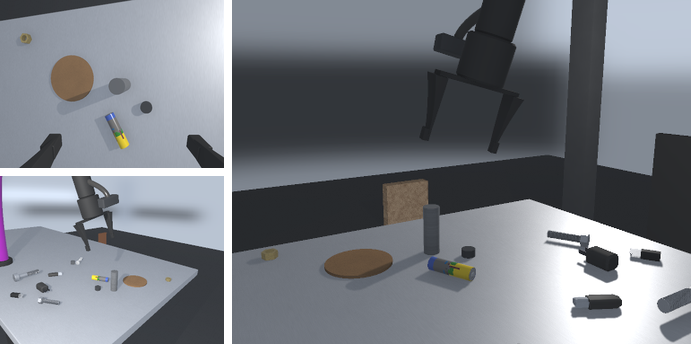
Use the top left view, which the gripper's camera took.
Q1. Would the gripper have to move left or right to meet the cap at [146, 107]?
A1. right

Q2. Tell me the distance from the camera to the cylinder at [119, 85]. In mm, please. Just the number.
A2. 216

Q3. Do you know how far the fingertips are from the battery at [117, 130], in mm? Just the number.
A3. 155

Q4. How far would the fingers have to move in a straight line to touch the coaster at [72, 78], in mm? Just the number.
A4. 211

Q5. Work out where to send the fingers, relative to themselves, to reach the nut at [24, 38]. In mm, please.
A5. left by 201, up by 96, forward by 232

